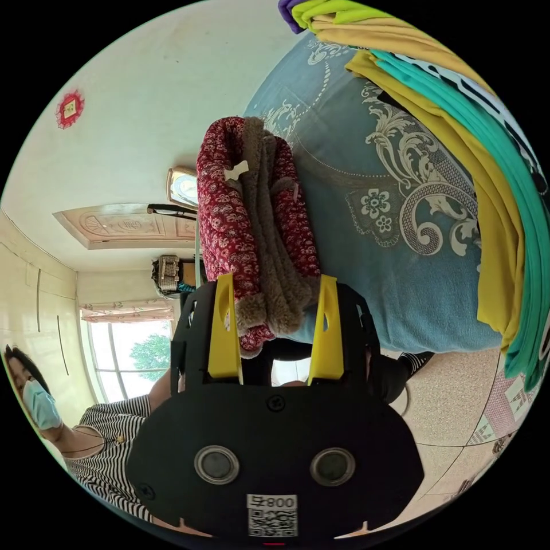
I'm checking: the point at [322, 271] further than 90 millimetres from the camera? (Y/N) Y
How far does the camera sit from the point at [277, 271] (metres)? 0.182 metres
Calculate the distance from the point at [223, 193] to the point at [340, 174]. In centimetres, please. 15.0 centimetres
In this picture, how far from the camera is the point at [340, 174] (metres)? 0.176 metres
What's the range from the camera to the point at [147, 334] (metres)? 2.503 metres
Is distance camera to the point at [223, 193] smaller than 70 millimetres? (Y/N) N
